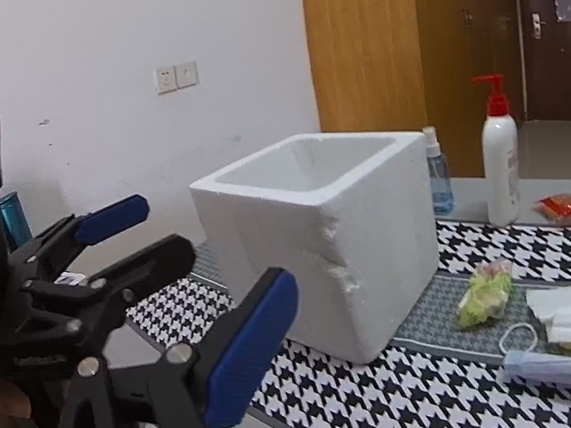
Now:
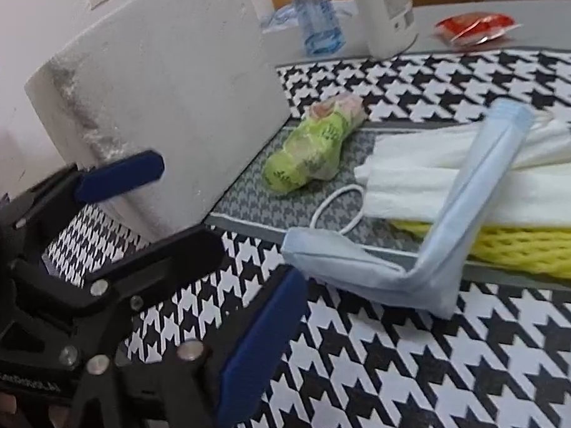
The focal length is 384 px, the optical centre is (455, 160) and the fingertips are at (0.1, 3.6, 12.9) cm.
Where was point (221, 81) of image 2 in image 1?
[410, 238]
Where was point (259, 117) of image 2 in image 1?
[427, 267]
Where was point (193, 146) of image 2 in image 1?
[393, 285]
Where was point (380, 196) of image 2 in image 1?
[562, 329]
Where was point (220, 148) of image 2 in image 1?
[406, 289]
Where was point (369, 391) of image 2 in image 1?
out of view
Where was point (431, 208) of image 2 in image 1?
out of view
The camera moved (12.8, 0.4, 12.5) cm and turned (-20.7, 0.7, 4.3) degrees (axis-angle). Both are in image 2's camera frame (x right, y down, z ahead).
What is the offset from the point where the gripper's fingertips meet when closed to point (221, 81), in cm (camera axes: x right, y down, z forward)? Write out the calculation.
Same point in image 1: (410, 238)
Lens distortion: too large to triangulate
Depth by eye ≈ 24.2 cm
Right of the camera ≈ -17.4 cm
Down from the camera ≈ -5.9 cm
From the fingertips = (right, down, depth) − fingertips = (-17.4, -5.9, 24.2) − (0.1, 3.6, 12.9) = (-17.5, -9.5, 11.3) cm
Between the fingers? no
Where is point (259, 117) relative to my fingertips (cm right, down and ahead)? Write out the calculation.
Same point in image 1: (427, 267)
Lens distortion: too large to triangulate
Depth by eye ≈ 28.7 cm
Right of the camera ≈ -16.2 cm
Down from the camera ≈ -3.6 cm
From the fingertips = (right, down, depth) − fingertips = (-16.2, -3.6, 28.7) − (0.1, 3.6, 12.9) = (-16.3, -7.2, 15.8) cm
Between the fingers? no
